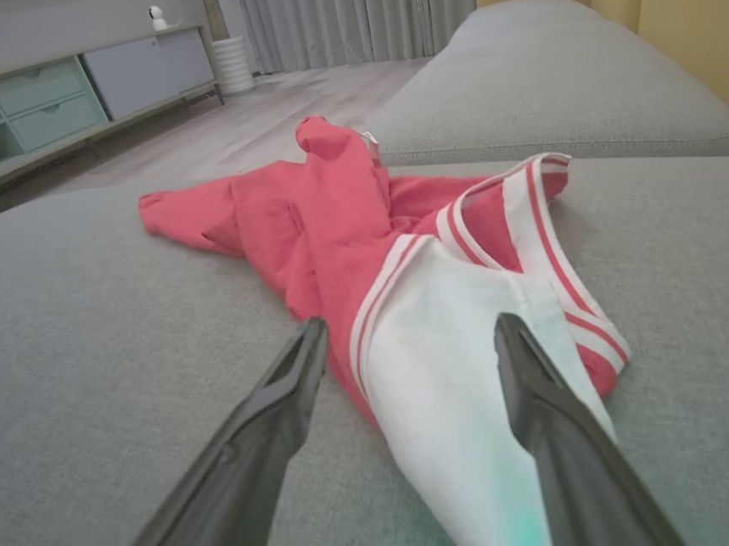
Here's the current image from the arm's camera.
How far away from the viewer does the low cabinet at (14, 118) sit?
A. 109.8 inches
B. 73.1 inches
B
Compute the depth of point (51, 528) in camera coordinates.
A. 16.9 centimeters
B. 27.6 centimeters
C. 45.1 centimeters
A
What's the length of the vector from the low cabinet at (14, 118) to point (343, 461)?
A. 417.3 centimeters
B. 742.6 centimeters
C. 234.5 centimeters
C
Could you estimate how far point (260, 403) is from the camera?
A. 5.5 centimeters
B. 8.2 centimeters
B
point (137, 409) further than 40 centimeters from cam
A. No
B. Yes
A
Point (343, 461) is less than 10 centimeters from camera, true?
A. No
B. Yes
A
